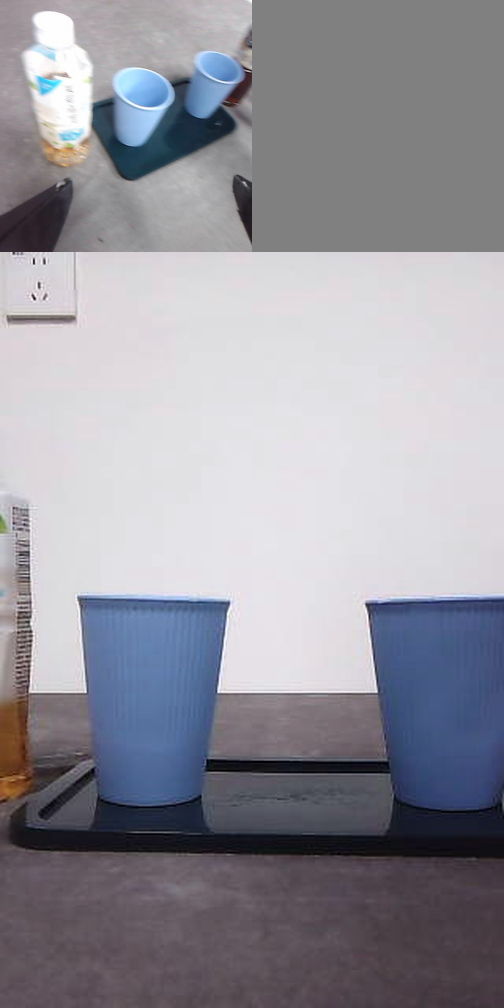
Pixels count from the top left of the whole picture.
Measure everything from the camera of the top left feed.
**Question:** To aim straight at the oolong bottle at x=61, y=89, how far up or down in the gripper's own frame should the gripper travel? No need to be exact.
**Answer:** 2 centimeters up relative to the gripper axis.

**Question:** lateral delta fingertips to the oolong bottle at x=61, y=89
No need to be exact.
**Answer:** Approximately 9 centimeters to the left.

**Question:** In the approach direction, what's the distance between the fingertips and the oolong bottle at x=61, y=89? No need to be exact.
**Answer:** 12 centimeters.

